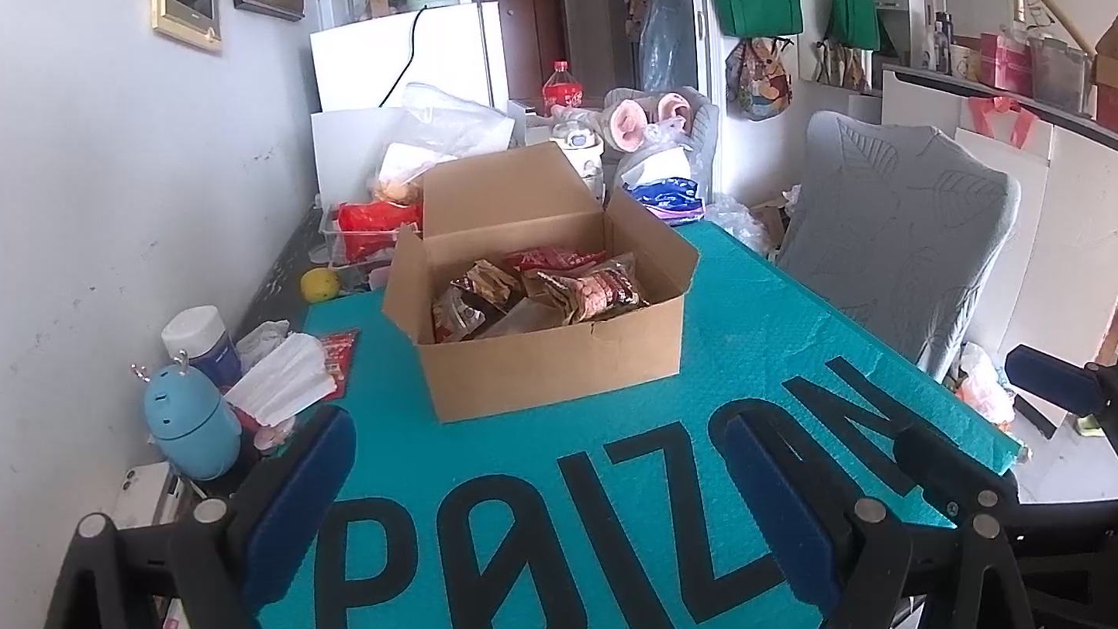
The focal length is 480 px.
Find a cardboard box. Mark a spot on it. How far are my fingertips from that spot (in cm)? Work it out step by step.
Where the fingertips would meet: at (534, 398), depth: about 13.1 cm
Cardboard box: at (488, 206), depth: about 63.2 cm
Ahead = object depth - fingertip depth = 63.2 - 13.1 = 50.1 cm
Right of the fingertips: about -6.3 cm
Down from the fingertips: about -12.5 cm
Total distance = sqrt(ahead^2 + right^2 + down^2) = sqrt(50.1^2 + (-6.3)^2 + (-12.5)^2) = 52.0 cm
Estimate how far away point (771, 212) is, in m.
1.999
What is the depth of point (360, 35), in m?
1.064
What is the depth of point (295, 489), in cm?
7.9
